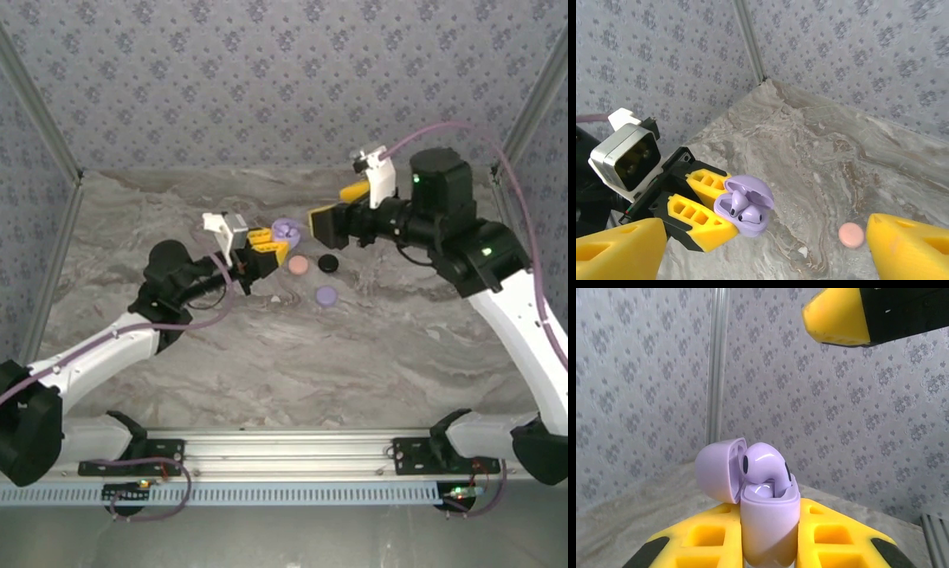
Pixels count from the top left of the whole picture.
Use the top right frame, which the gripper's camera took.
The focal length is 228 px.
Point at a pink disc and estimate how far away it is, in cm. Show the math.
Location: (850, 234)
Opposite edges: (843, 244), (860, 226)
Size in the image = √((860 − 843)² + (244 − 226)²) = 25 px
Real size ≈ 4.9 cm
Distance = focal length × real size / size in the image = 228 × 4.9 / 25 = 44.7 cm
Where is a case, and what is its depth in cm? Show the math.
Location: (753, 226)
Opposite edges: (735, 225), (758, 179)
Size in the image = √((758 − 735)² + (225 − 179)²) = 51 px
Real size ≈ 4.2 cm
Distance = focal length × real size / size in the image = 228 × 4.2 / 51 = 18.8 cm
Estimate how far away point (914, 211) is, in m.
0.466
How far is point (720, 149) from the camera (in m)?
0.726
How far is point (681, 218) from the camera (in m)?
0.189
